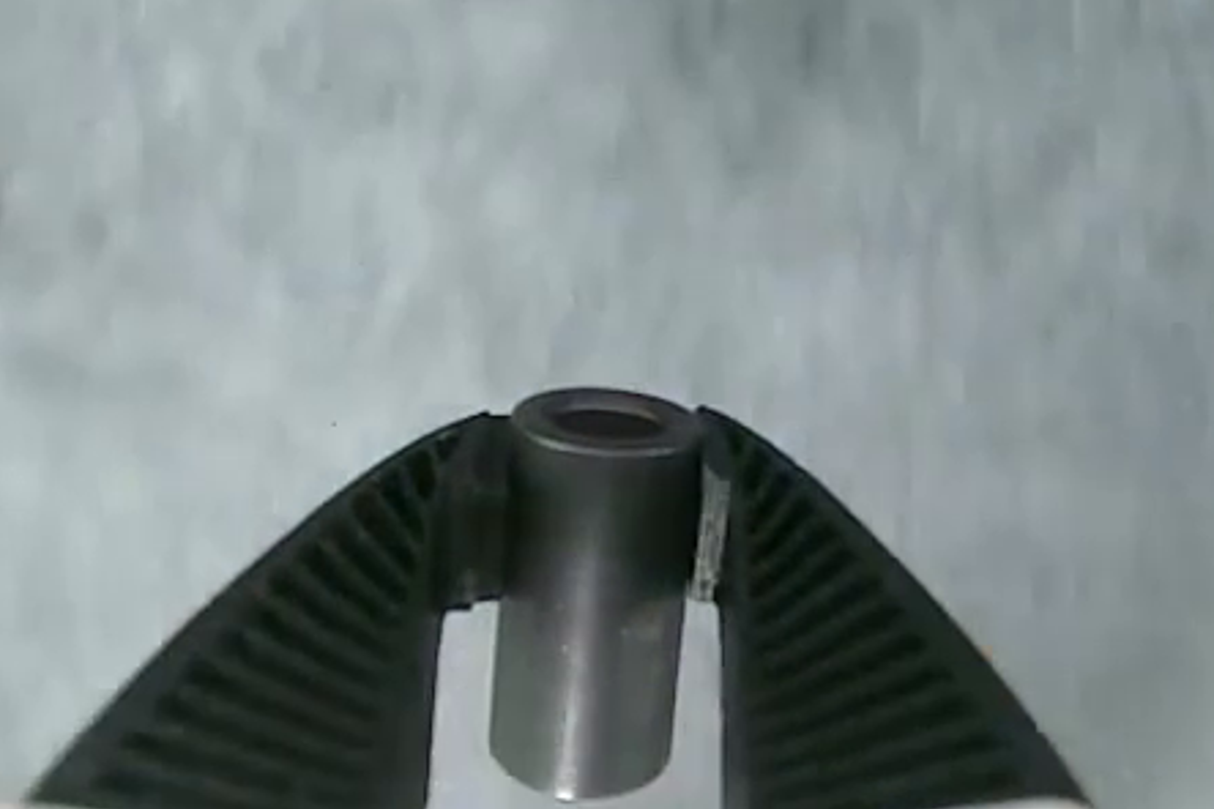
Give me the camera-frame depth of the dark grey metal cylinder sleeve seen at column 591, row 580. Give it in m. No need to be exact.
0.12 m
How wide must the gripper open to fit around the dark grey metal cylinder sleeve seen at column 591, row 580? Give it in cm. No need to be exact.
2 cm
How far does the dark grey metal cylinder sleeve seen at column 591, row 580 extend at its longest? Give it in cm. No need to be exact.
4 cm
